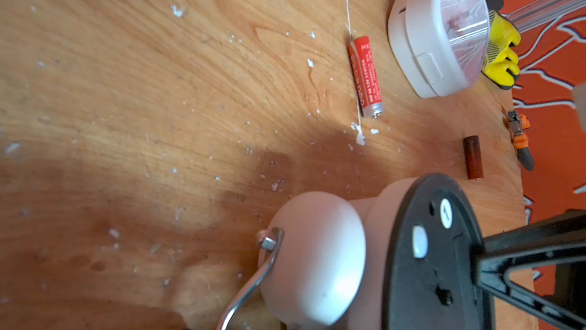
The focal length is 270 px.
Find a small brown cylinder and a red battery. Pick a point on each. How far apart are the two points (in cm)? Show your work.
Small brown cylinder: pixel (473, 158), depth ≈ 31.0 cm
Red battery: pixel (360, 49), depth ≈ 17.4 cm
Offset in the image plane ≈ 18.9 cm
Depth offset = 31.0 - 17.4 = 13.6 cm
Total distance = sqrt(offset in the image plane^2 + depth offset^2) = sqrt(18.9^2 + 13.6^2) = 23.3 cm
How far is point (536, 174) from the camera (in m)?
0.547
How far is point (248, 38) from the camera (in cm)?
12.9
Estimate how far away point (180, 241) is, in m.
0.099
